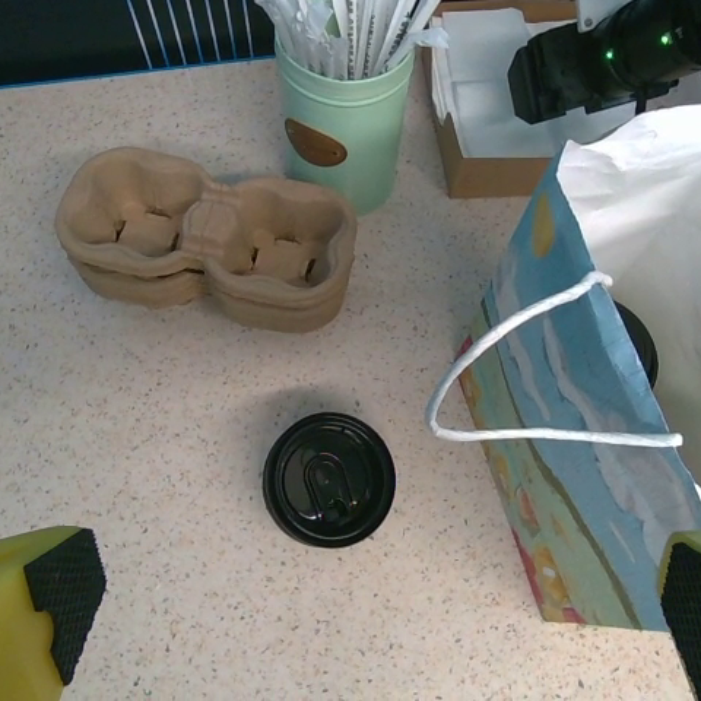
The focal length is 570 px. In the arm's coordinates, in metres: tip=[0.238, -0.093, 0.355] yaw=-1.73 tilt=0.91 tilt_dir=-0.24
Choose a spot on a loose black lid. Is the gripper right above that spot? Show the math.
Loose black lid: pixel (327, 479)
Where the gripper would land: (332, 598)
Offset right in the picture: about -0.007 m
Offset up in the picture: about 0.076 m
Picture right, in the arm's axes = (cos(yaw), sin(yaw)) = (cos(-1.73), sin(-1.73)) = (-0.159, -0.987)
Picture up, in the arm's axes = (-sin(yaw), cos(yaw)) = (0.987, -0.159)
Move = offset right * picture right + offset up * picture up = -0.007 * (-0.159, -0.987) + 0.076 * (0.987, -0.159) = (0.076, -0.005) m
New position = tip + move = (0.238, -0.093) + (0.076, -0.005) = (0.314, -0.098) m
Length of the move = sqrt(0.076^2 + (-0.005)^2) = 0.076 m
Lined up (within 0.02 m)? 0.076 >= 0.02, so no
